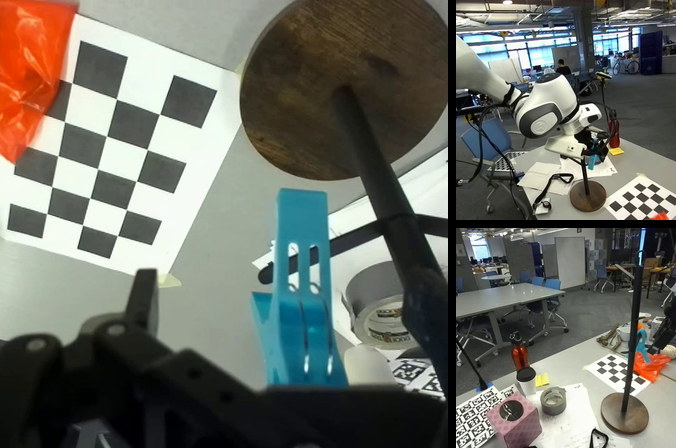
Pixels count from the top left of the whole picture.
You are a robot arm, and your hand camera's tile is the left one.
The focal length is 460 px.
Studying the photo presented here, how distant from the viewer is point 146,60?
14.85 inches

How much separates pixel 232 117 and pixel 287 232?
0.771 ft

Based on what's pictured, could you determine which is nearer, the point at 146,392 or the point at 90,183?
the point at 146,392

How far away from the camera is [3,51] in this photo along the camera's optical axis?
0.357 m

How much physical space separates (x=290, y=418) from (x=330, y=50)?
33.4cm

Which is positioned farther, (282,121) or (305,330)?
(282,121)

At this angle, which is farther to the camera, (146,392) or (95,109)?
(95,109)

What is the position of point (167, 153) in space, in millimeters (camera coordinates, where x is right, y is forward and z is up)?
(-55, 436, 68)

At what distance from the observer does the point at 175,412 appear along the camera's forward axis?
87mm

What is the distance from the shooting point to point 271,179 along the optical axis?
0.455 m

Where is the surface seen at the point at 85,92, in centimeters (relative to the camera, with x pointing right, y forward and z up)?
(-12.3, 39.7, 11.6)

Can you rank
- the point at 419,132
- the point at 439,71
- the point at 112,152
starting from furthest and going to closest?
1. the point at 112,152
2. the point at 419,132
3. the point at 439,71

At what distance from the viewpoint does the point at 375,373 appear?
23.70 inches

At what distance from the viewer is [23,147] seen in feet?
1.379

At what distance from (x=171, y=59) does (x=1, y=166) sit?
212 millimetres

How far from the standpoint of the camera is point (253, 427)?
76 mm

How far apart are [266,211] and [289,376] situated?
0.325 m

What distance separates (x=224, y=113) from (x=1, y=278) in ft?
1.200

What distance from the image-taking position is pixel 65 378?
107mm

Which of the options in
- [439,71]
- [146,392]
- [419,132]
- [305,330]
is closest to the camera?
[146,392]

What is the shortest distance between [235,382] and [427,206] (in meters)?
0.429

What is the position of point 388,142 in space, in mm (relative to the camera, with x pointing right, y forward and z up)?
(143, 412, 71)

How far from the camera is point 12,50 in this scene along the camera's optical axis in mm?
357
